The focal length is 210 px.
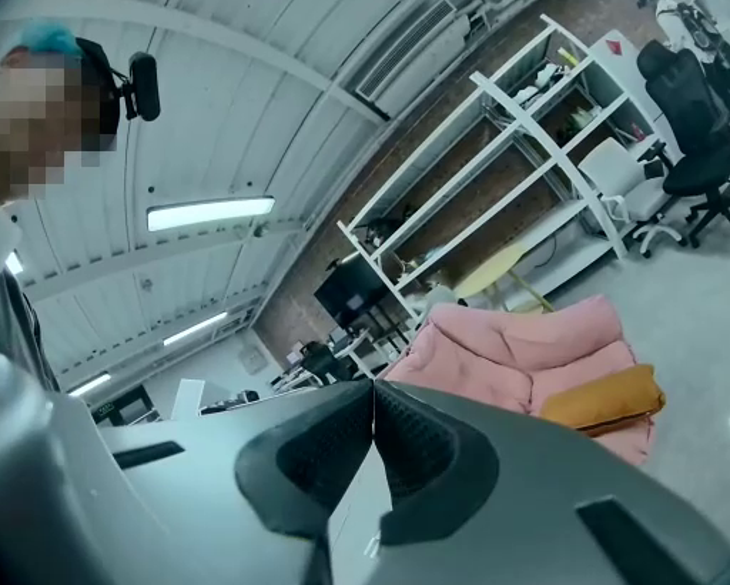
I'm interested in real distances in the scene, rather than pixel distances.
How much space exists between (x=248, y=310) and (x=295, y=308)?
1679mm

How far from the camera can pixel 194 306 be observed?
3.337 meters

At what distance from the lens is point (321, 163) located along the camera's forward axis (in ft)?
8.515

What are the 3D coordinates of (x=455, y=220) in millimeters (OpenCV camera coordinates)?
(1056, -839, 2323)

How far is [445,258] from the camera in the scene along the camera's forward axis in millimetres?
2536

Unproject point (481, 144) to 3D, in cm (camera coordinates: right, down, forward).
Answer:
(125.8, -160.7, 187.6)

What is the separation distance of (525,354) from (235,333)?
6187 mm

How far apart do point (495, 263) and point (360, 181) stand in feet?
7.020

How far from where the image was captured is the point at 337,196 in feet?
9.529

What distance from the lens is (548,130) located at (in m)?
1.436

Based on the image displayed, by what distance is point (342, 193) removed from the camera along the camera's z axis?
2.941 meters

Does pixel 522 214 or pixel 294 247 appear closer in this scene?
pixel 522 214

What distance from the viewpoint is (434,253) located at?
200.4 centimetres

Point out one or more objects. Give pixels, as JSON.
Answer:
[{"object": "pillow", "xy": [602, 400]}]

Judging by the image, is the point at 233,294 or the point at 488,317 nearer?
the point at 488,317

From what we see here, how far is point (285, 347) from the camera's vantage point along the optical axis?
508.1 centimetres

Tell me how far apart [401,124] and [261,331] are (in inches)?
216.59

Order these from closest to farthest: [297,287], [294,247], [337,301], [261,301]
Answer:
[337,301], [294,247], [297,287], [261,301]
